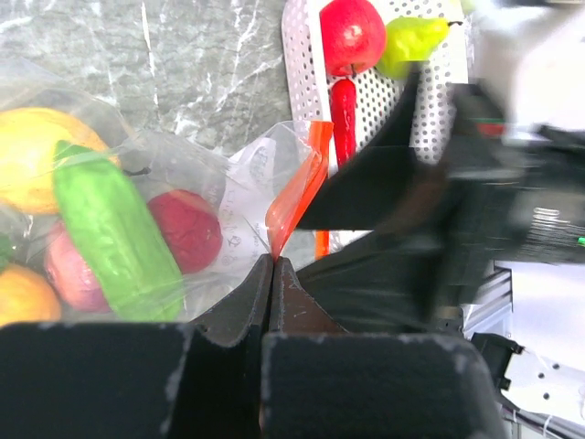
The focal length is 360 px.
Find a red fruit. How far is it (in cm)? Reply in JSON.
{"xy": [186, 219], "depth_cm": 27.9}
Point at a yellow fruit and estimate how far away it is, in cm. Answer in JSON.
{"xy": [31, 132], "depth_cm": 23.2}
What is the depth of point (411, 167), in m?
0.20
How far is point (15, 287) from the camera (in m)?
0.23
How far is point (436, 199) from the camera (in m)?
0.12
